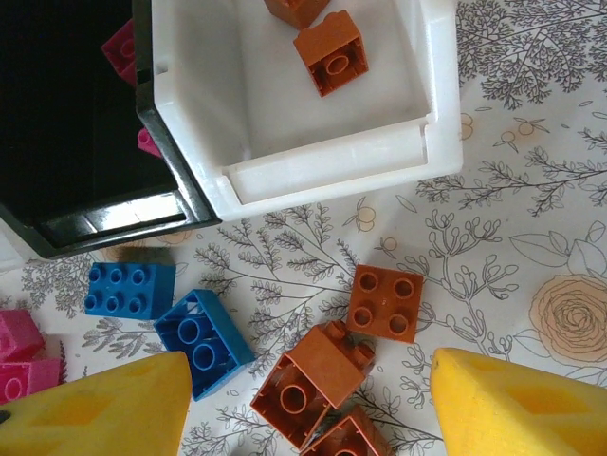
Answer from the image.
Question: In top-left-origin pixel coordinates, would checking whether the y of the orange-brown lego near column 329, row 47 exceeds the y of the orange lego near column 355, row 436 return true?
a: yes
b: no
Answer: b: no

Question: Between saying the blue lego near column 125, row 290 is on the photo's right and saying it is on the photo's left, which is accurate, the first or the second?
a: the first
b: the second
Answer: b: the second

Question: For a person standing opposite the camera and facing it, which side of the blue lego near column 125, row 290 is the orange lego near column 355, row 436 on from their point of view, left or right?
a: right
b: left
Answer: b: left

